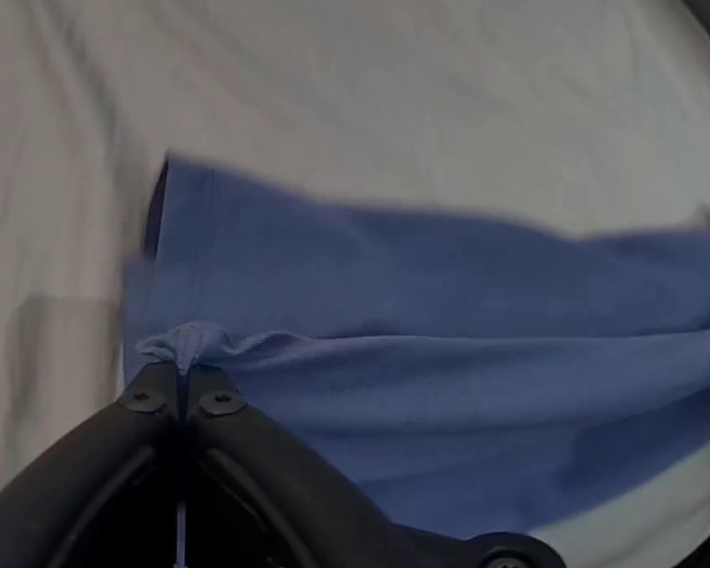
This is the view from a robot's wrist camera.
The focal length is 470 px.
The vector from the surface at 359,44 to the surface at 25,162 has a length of 238mm.
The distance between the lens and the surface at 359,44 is 311mm.
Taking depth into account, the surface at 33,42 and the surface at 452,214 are 273mm apart.
